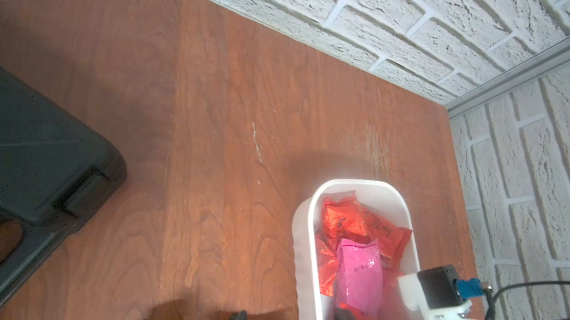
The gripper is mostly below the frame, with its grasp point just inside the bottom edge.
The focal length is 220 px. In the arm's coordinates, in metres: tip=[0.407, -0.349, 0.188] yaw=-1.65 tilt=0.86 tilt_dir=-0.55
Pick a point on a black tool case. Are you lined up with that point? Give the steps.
Black tool case: pixel (52, 171)
Spot straight below the gripper: (218, 281)
Gap right in the picture ~ -0.128 m
Gap up in the picture ~ 0.077 m
Picture right, in the arm's axes = (cos(yaw), sin(yaw)) = (cos(-1.65), sin(-1.65)) = (-0.079, -0.997)
Picture up, in the arm's axes = (-sin(yaw), cos(yaw)) = (0.997, -0.079)
Move = gap right * picture right + gap up * picture up = -0.128 * (-0.079, -0.997) + 0.077 * (0.997, -0.079) = (0.087, 0.122) m
Target = tip + move = (0.407, -0.349) + (0.087, 0.122) = (0.494, -0.227) m
Distance to move = sqrt(0.087**2 + 0.122**2) = 0.150 m
Lined up (within 0.02 m)? 0.150 >= 0.02, so no
